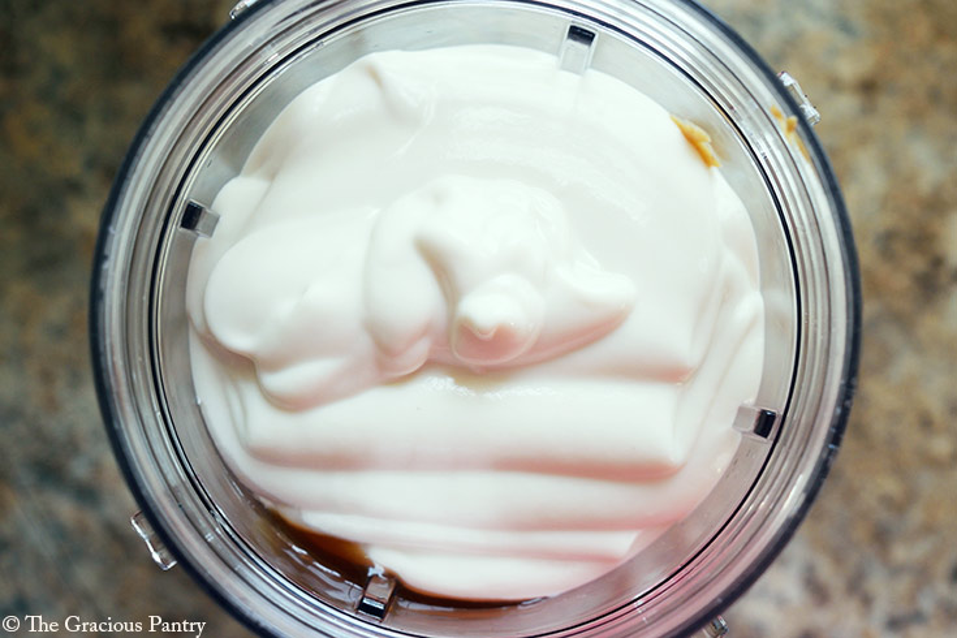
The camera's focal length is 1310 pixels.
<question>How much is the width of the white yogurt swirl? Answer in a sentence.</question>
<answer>A grasp on the white yogurt swirl requires a jaw opening of about 3.2 inches.</answer>
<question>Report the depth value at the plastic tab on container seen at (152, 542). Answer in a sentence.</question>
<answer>In camera coordinates, the plastic tab on container seen at (152, 542) has a depth of 8.1 inches.</answer>
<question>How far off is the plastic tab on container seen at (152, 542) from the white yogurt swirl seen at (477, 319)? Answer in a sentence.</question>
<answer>The estimated distance from the plastic tab on container seen at (152, 542) to the white yogurt swirl seen at (477, 319) is 2.7 inches.</answer>
